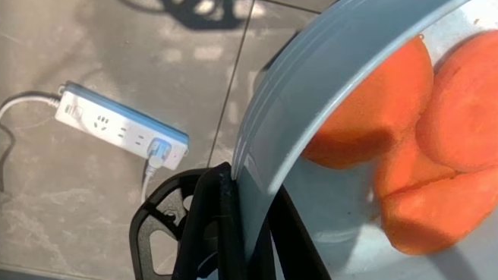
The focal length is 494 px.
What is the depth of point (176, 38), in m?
0.71
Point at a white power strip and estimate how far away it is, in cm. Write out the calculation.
Position in the image: (122, 126)
Edge pixels: (60, 99), (185, 153)
Size in pixels = √((185 − 60)² + (153 − 99)²) = 136 px
True size ≈ 20.9 cm
Distance = focal length × true size ÷ size in pixels = 494 × 20.9 ÷ 136 = 75.9 cm
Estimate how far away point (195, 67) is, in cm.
74.0
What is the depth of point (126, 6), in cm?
69.0
